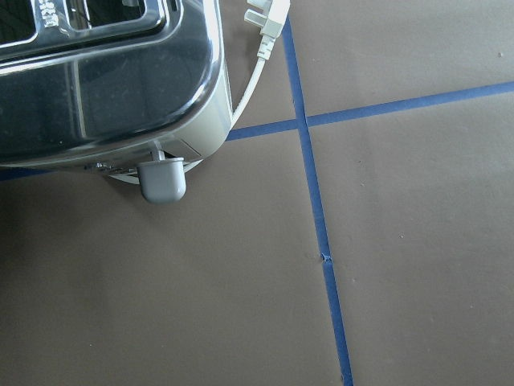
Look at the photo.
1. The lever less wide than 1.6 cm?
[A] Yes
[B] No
[B] No
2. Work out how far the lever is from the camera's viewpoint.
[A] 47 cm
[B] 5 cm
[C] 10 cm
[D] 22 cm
[D] 22 cm
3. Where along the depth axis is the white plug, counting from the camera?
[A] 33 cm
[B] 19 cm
[A] 33 cm
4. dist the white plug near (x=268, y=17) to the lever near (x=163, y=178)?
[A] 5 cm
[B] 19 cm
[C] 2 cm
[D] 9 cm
[B] 19 cm
